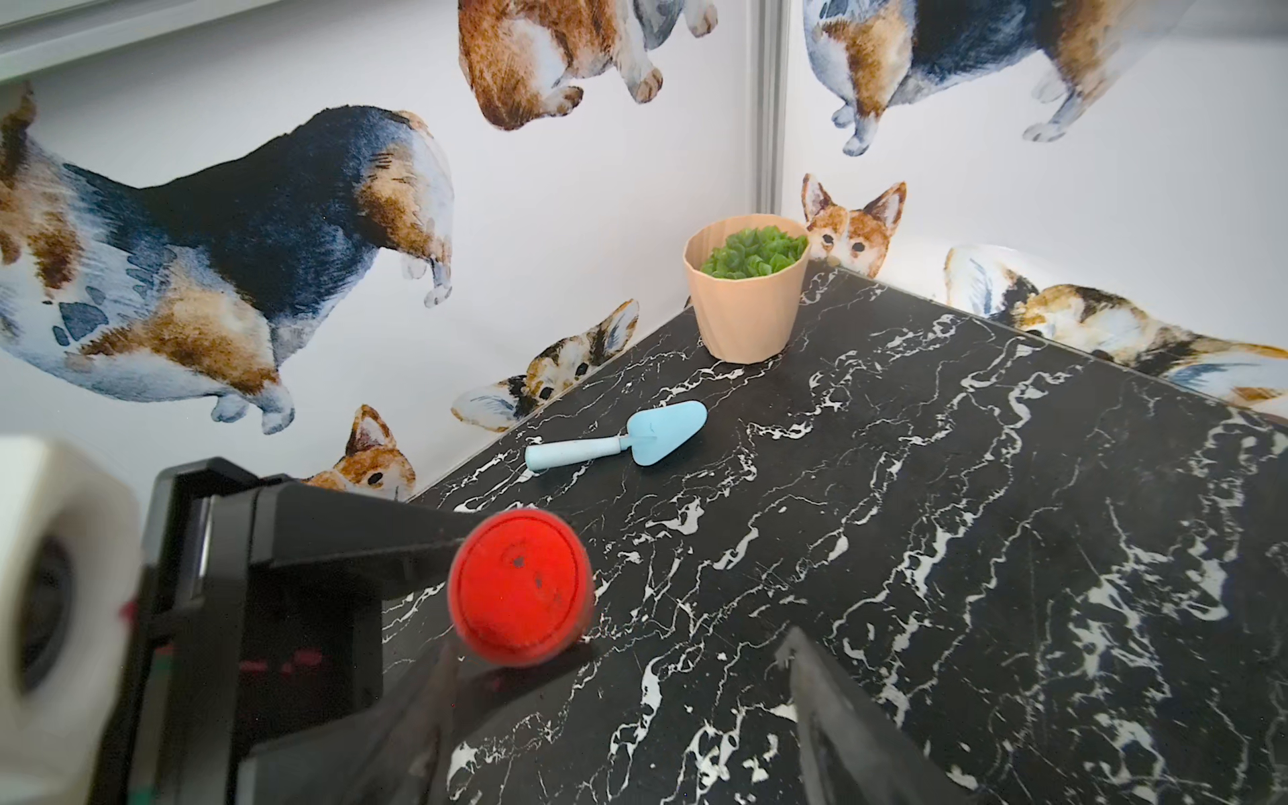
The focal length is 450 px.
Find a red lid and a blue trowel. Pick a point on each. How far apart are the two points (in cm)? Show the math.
Red lid: at (520, 594), depth ≈ 9.7 cm
Blue trowel: at (659, 428), depth ≈ 48.8 cm
Gap across the image ≈ 6.1 cm
Depth gap = 48.8 - 9.7 = 39.1 cm
Total distance = √(gap across the image² + depth gap²) = √(6.1² + 39.1²) = 39.6 cm
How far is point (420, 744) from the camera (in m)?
0.075
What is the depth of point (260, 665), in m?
0.098
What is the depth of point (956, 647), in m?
0.319
